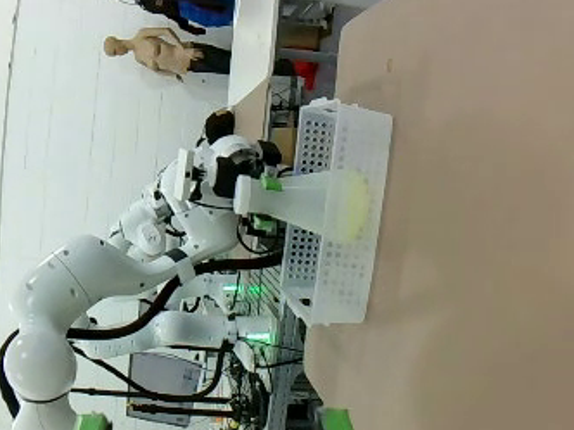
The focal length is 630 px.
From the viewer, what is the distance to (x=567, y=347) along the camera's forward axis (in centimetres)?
39.7

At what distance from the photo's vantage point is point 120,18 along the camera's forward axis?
4.193 metres

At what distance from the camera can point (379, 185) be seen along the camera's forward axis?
2.556ft

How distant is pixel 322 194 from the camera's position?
83.9 centimetres

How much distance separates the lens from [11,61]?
4.007 meters

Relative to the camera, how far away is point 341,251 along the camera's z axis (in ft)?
2.562

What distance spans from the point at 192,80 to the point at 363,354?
3867 mm

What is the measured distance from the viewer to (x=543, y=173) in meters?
0.452

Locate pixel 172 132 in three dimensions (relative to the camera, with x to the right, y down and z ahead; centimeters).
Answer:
(-81.1, -60.2, 441.8)

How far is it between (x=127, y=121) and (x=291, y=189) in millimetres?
3693

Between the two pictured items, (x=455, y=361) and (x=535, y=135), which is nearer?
(x=535, y=135)

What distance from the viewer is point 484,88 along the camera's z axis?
55.3cm

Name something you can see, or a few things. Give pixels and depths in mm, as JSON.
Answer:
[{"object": "flask", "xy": [343, 206], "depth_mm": 772}]

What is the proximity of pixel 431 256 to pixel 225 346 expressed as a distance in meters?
1.522

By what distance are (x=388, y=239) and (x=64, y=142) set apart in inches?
152.24

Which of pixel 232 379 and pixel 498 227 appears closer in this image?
pixel 498 227

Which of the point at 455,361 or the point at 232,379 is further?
the point at 232,379

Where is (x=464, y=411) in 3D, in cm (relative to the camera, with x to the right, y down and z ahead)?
(16.1, 16.9, 52.1)
